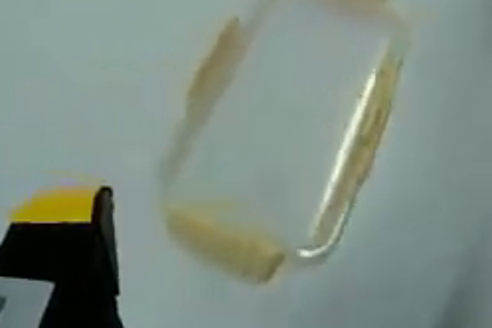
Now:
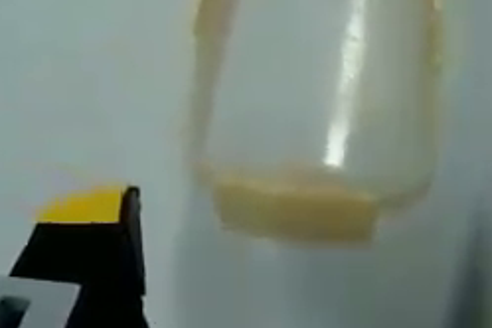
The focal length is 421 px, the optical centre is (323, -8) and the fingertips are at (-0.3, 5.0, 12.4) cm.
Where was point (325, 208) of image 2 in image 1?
[245, 251]
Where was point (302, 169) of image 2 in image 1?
[239, 219]
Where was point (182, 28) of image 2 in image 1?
[181, 87]
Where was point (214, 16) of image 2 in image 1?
[207, 87]
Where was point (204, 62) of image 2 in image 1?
[190, 119]
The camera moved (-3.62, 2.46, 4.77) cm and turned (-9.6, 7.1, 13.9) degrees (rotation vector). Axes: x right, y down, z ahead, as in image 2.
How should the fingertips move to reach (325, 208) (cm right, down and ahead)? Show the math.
In image 1: (245, 251)
Lens distortion: large, but it mostly cancels out here
With the camera's turn undone = (245, 251) rotated by (9.6, -7.1, -13.9) degrees = (252, 183)
Parallax in x = 252 − 325 = -73 px
Pixels from centre = 252 − 323 = -71 px
Depth = (focal length × move right − pixels from centre × move ahead) / parallax = (421 × (-3.62) − (-71) × 4.77) / (-73) = (-1524.02 − (-338.67)) / (-73) = -1185.35 / (-73) = 16.2 cm
Right of the camera ≈ 0.1 cm
Down from the camera ≈ 9.2 cm
Offset = (right, down, depth) − fingertips = (0.1, 9.2, 16.2) − (-0.3, 5.0, 12.4) = (0.4, 4.2, 3.8) cm
Between the fingers? no
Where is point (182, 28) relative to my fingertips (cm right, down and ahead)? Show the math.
In image 1: (181, 87)
Lens distortion: too large to triangulate
Depth ≈ 20.0 cm
Right of the camera ≈ -7.0 cm
Down from the camera ≈ 1.8 cm
Offset = (right, down, depth) − fingertips = (-7.0, 1.8, 20.0) − (-0.3, 5.0, 12.4) = (-6.7, -3.2, 7.6) cm
Between the fingers? no
